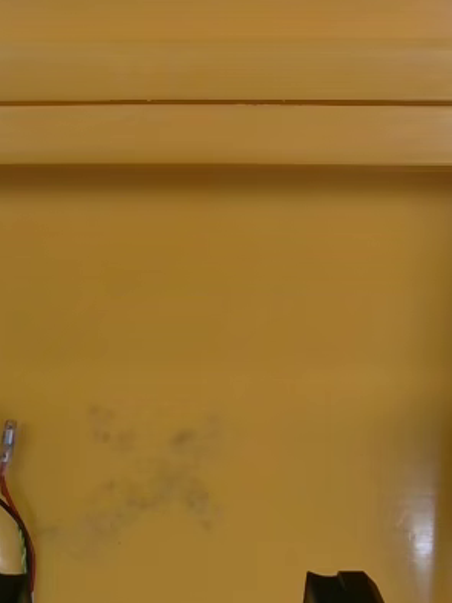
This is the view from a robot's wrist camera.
Of pixel (273, 20) and pixel (143, 112), the more remote from the camera is pixel (273, 20).
The depth of pixel (440, 31) is 217 mm.
Measured from the camera, pixel (221, 62) is 154 mm away.
